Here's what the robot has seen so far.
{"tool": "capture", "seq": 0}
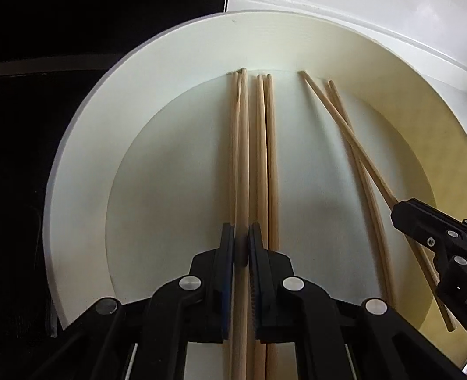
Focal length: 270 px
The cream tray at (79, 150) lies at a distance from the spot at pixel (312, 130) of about 16.4 centimetres.
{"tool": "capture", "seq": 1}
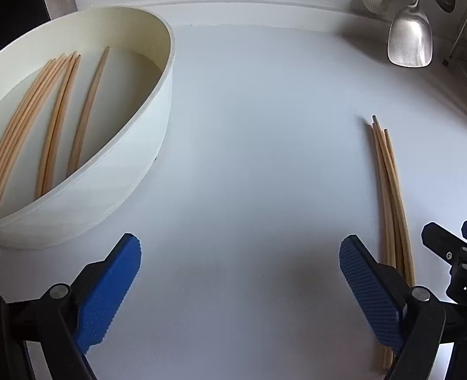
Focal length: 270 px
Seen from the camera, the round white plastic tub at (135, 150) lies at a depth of 16.6 centimetres.
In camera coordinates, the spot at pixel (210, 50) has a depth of 31.7 centimetres.
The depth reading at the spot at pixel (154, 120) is 17.2 centimetres.
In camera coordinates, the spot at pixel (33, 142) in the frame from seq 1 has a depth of 20.8 centimetres.
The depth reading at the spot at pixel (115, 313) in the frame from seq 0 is 6.7 centimetres.
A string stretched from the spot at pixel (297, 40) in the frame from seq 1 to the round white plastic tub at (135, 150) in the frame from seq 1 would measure 29.9 centimetres.
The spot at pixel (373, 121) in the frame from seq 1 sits 25.5 centimetres from the camera.
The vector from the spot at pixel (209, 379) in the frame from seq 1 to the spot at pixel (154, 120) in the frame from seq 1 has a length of 18.0 centimetres.
